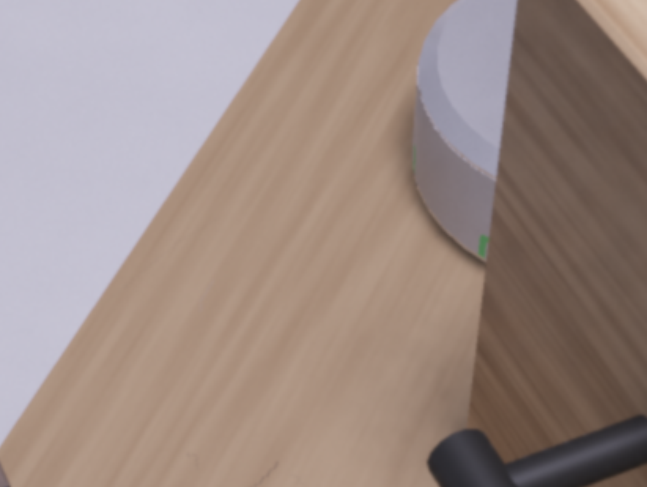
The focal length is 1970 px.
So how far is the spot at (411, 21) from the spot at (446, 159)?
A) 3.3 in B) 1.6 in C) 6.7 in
A
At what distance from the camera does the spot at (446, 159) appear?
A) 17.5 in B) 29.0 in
A
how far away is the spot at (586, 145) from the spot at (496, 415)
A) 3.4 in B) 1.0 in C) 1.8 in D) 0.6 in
A
